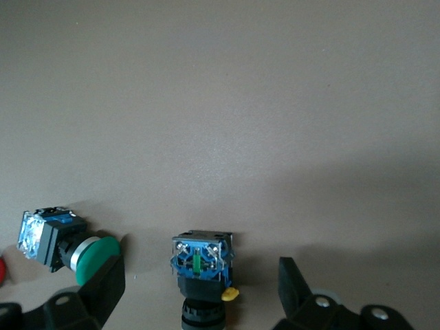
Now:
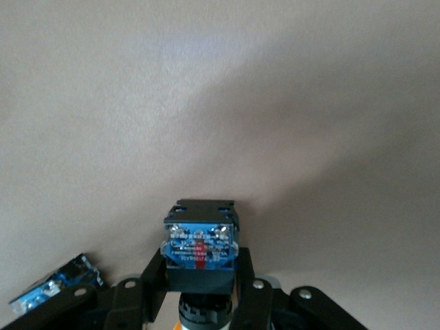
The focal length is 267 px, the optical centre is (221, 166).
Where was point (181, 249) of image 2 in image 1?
moved
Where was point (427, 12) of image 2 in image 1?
out of view
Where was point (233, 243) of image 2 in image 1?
moved
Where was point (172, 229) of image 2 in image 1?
moved
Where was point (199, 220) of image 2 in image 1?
moved
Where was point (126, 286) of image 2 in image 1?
on the gripper
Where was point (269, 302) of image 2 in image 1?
on the gripper
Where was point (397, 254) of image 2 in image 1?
out of view
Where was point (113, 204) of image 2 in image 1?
out of view
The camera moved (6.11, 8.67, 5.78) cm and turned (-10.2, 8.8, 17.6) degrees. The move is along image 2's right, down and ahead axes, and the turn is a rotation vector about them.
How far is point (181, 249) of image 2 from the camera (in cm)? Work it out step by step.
Same point in image 1: it moved, so can't triangulate
Depth ≈ 12.8 cm
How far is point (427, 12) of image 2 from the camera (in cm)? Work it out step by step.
Same point in image 1: out of view, so can't triangulate
Depth ≈ 11.6 cm
